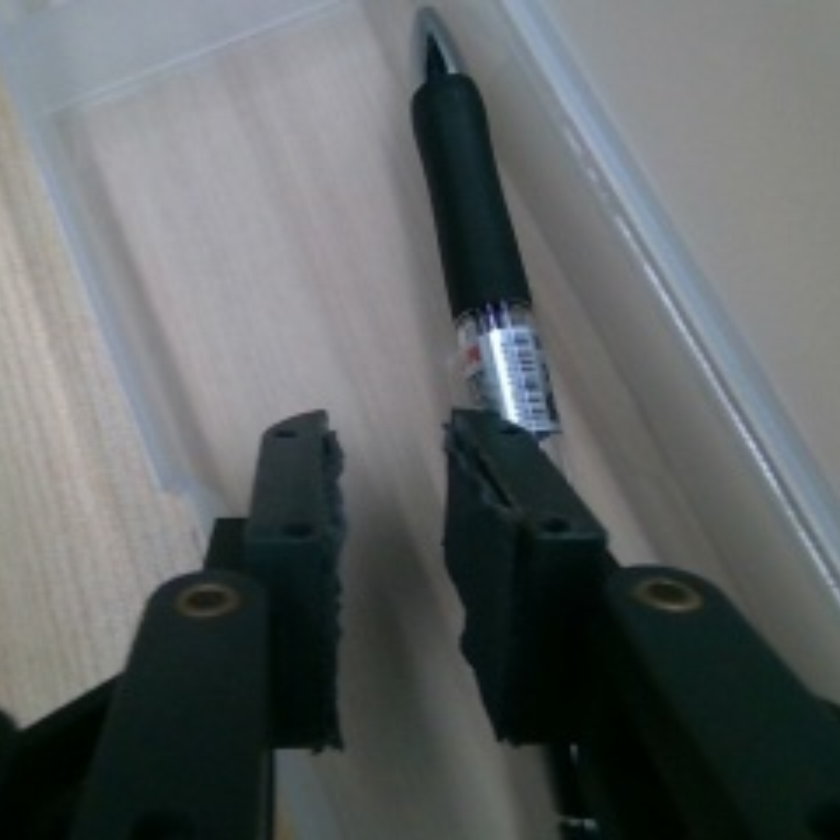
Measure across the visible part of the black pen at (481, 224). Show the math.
Real size ≈ 1.0 cm
Endpoints: (440, 234), (509, 218)
Size in the image = √((509 − 440)² + (234 − 218)²) = 71 px
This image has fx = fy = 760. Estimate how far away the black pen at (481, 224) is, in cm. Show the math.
Depth = focal length × real size / size in the image = 760 × 1.0 / 71 = 10.7 cm
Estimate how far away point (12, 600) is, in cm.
11.2
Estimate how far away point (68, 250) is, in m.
0.12
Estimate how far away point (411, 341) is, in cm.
11.9
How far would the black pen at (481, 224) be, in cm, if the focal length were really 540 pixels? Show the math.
Depth = focal length × real size / size in the image = 540 × 1.0 / 71 = 7.6 cm
